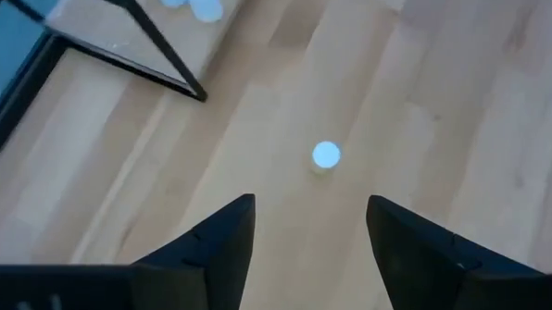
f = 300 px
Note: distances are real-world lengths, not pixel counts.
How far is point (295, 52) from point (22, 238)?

~39.5 cm

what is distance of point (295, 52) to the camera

~38.6 cm

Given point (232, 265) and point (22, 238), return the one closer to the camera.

point (232, 265)

